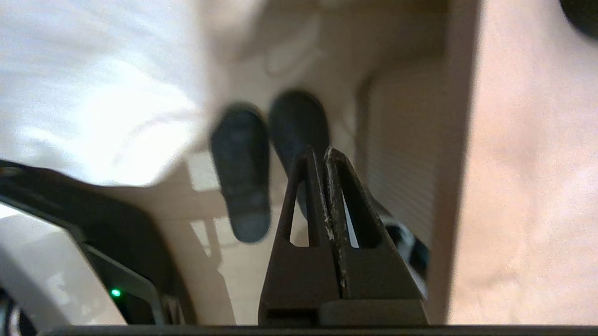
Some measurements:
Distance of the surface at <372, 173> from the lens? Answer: 0.520 m
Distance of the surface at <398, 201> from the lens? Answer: 0.452 m
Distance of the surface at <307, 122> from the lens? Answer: 0.569 m
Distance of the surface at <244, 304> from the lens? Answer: 0.677 m
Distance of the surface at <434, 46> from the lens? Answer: 0.585 m
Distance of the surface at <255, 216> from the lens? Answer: 0.600 m
